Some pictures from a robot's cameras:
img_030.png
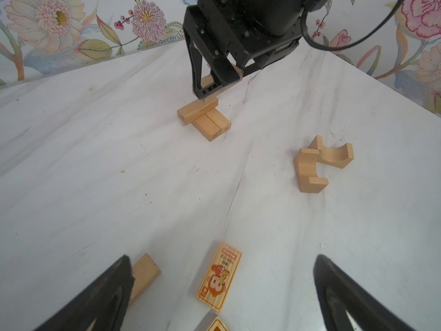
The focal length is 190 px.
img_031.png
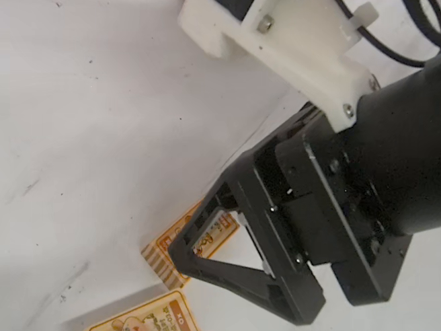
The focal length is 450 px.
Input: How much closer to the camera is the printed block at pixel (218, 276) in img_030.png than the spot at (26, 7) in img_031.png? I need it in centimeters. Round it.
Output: 10
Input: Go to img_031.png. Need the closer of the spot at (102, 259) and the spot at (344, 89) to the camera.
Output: spot at (344, 89)
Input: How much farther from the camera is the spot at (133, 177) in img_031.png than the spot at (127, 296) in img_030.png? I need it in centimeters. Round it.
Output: 19
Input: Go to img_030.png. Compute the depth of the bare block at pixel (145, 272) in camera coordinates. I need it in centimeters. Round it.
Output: 21
